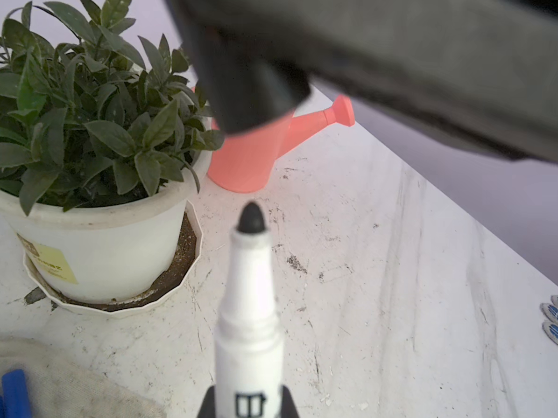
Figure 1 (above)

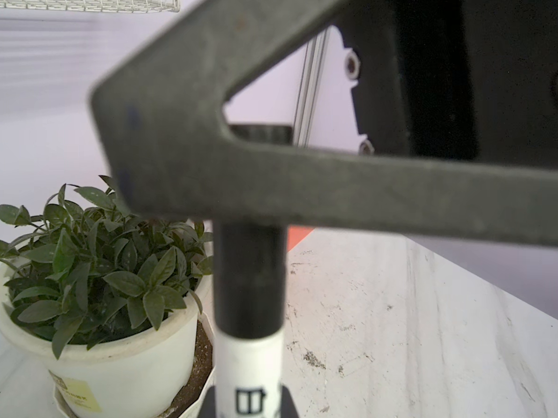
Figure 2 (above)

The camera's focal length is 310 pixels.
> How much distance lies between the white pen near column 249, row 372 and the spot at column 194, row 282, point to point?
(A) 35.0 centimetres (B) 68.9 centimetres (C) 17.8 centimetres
C
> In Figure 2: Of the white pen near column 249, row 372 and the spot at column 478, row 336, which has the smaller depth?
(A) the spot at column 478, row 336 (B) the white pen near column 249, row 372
B
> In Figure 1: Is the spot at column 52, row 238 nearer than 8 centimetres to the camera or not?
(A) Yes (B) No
B
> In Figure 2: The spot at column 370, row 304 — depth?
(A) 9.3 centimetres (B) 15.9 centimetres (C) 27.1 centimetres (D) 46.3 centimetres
D
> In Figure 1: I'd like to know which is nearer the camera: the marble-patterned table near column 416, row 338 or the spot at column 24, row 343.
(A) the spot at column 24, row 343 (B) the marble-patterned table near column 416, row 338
A
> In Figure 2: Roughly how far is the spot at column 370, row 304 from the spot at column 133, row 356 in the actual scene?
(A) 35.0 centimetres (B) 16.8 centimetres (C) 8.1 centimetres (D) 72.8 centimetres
A
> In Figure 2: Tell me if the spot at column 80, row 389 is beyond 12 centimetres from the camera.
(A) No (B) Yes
B
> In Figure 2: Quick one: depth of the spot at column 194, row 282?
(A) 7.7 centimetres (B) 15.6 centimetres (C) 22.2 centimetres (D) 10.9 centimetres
C
